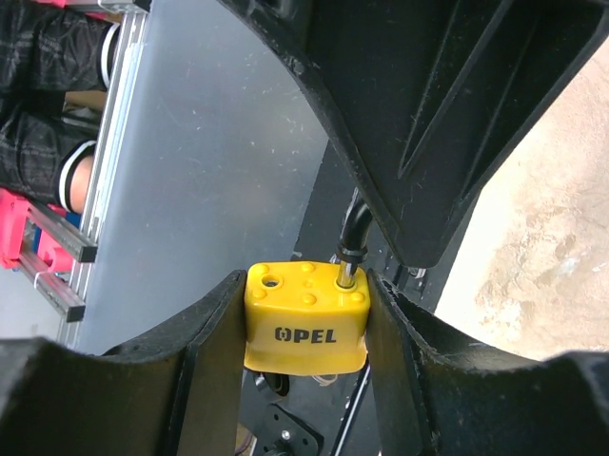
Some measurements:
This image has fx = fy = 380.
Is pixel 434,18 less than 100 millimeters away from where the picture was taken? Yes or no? Yes.
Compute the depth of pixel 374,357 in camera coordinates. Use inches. Estimated at 4.8 inches.
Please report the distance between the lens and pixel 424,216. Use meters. Maybe 0.102 meters.
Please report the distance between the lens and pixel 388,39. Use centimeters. Pixel 388,39 sits about 7.1 centimeters away.
